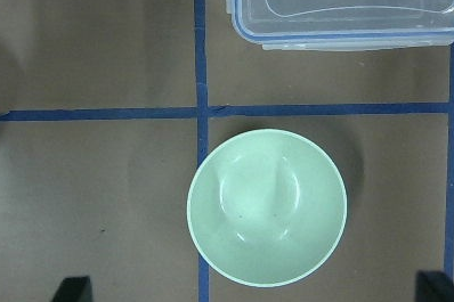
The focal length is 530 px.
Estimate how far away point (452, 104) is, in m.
0.497
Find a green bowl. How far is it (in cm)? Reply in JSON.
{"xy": [266, 207], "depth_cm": 48.8}
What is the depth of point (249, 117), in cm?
48.9
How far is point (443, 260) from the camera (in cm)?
50.9
